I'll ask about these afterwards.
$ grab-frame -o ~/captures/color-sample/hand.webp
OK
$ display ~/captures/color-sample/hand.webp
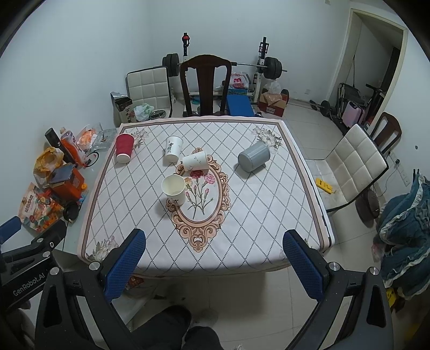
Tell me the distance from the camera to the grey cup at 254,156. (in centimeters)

Approximately 56.8 cm

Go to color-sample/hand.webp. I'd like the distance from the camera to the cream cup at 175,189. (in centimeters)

Approximately 48.4 cm

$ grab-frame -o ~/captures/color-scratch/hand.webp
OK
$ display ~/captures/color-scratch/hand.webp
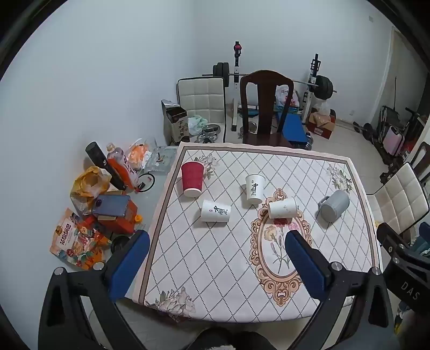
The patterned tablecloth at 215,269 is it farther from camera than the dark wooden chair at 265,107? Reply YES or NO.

NO

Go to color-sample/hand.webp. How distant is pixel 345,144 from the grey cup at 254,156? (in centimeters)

Approximately 85.0 cm

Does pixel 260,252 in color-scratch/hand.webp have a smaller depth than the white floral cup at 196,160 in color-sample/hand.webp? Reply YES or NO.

YES

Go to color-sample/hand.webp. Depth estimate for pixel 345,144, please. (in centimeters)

Approximately 86.1 cm

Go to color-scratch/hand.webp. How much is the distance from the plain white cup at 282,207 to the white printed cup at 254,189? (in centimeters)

Approximately 10.9 cm

